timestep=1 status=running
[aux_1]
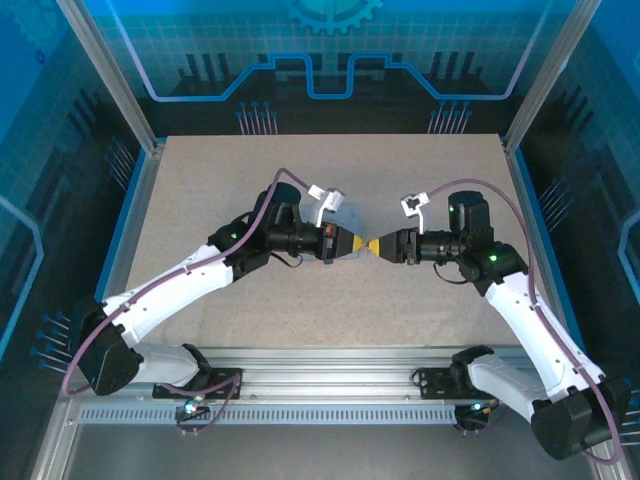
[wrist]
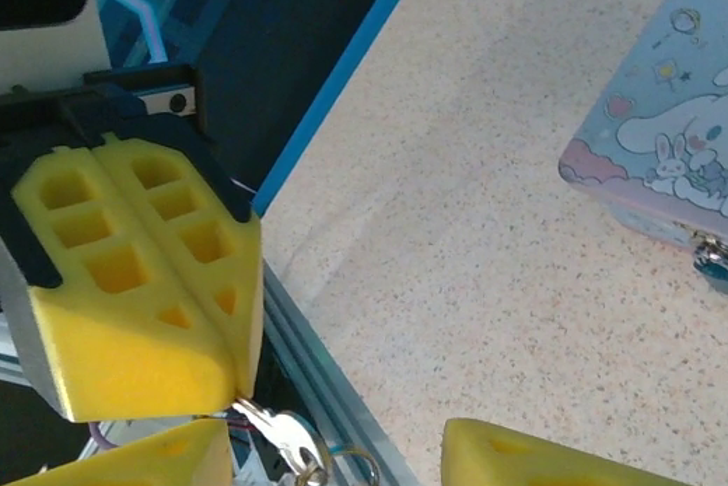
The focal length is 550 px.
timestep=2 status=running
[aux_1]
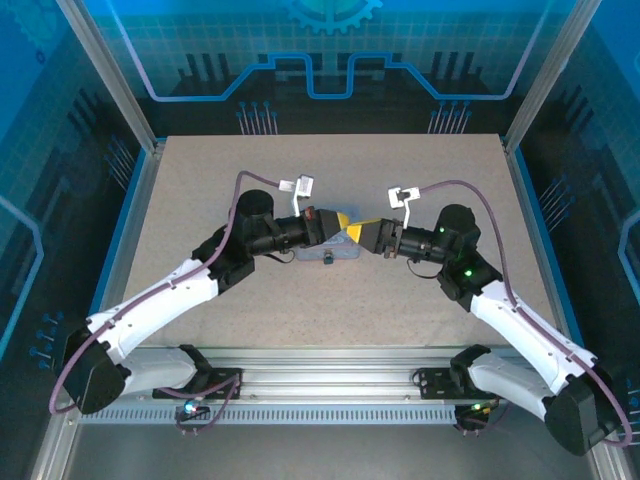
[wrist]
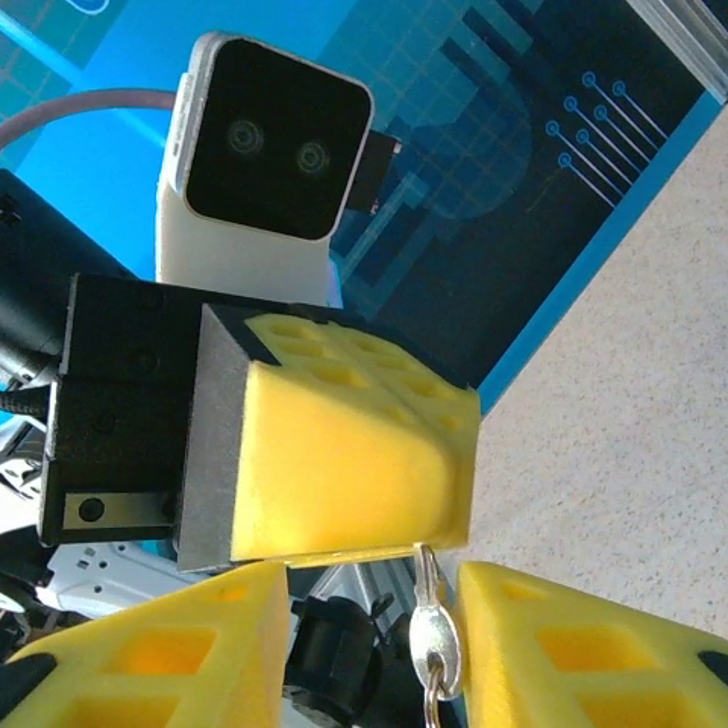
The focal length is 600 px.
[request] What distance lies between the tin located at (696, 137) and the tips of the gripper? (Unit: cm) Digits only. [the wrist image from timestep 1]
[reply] 26.5
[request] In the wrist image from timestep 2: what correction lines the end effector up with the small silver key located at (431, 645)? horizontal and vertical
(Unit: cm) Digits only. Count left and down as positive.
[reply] -0.9, 0.6
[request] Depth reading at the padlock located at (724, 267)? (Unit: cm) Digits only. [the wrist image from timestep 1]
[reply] 27.3
